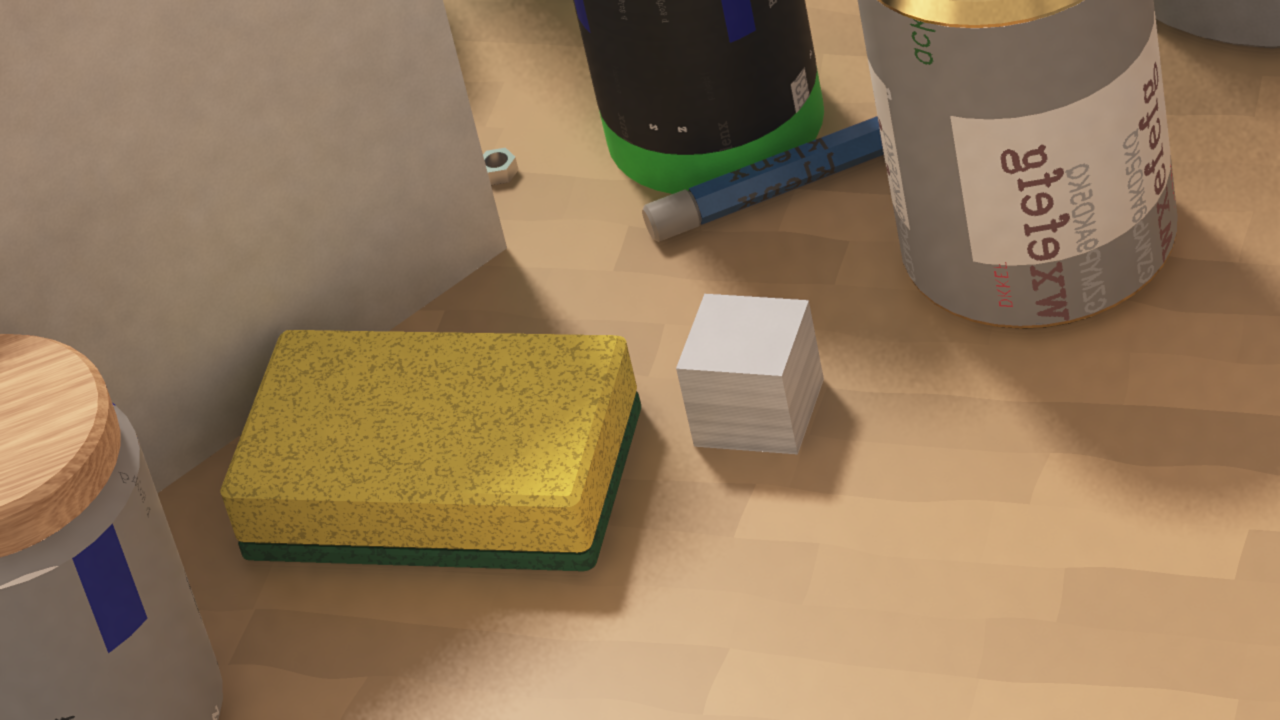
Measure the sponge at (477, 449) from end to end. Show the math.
Real span ≈ 10.0 cm
Edge pixels: (237, 445), (627, 453)
Apparent span = √((627 − 237)² + (453 − 445)²) = 390 px
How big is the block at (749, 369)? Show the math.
Real span ≈ 3.9 cm
Edge pixels: (745, 449), (754, 297)
Apparent span = √((754 − 745)² + (449 − 297)²) = 152 px
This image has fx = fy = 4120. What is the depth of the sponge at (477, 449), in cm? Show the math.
Depth = focal length × real span ÷ apparent span = 4120 × 10.0 ÷ 390 = 105.6 cm
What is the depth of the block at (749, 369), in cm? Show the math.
Depth = focal length × real span ÷ apparent span = 4120 × 3.9 ÷ 152 = 105.7 cm
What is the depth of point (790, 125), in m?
1.138
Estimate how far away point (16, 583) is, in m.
0.948
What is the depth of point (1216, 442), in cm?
103.9
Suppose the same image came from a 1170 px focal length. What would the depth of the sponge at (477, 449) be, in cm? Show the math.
Depth = focal length × real span ÷ apparent span = 1170 × 10.0 ÷ 390 = 30.0 cm
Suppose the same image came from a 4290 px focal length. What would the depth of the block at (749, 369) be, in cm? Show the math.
Depth = focal length × real span ÷ apparent span = 4290 × 3.9 ÷ 152 = 110.1 cm
